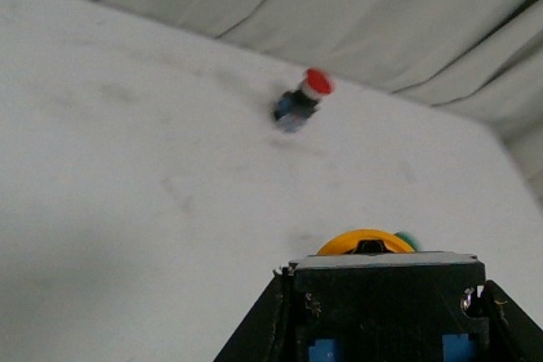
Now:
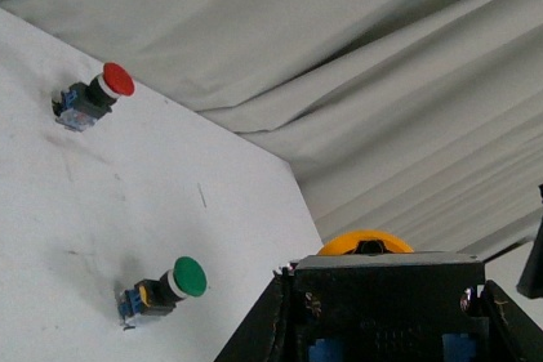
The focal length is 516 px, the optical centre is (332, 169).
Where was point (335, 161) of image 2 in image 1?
[541, 116]
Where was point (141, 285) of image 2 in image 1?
hidden
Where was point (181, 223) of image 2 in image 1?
[391, 200]
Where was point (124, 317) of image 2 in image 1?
hidden
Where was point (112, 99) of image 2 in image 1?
[315, 101]
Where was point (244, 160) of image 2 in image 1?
[444, 131]
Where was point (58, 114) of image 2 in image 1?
[278, 120]
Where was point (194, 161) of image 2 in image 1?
[395, 141]
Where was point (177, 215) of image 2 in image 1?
[387, 194]
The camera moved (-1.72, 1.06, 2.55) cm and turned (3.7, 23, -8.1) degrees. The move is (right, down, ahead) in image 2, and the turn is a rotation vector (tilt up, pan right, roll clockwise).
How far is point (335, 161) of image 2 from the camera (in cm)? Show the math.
Match in image 1: (541, 116)
Lens distortion: small
Without the rotation = (541, 116) rotated by (-3.7, -23, 8.1) degrees = (326, 166)
Disparity in x = 326 - 335 = -9 px, too small to triangulate
Estimated depth ~ 107.5 cm
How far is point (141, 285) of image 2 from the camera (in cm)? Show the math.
Match in image 1: hidden, so can't triangulate
Estimated depth ~ 45.1 cm
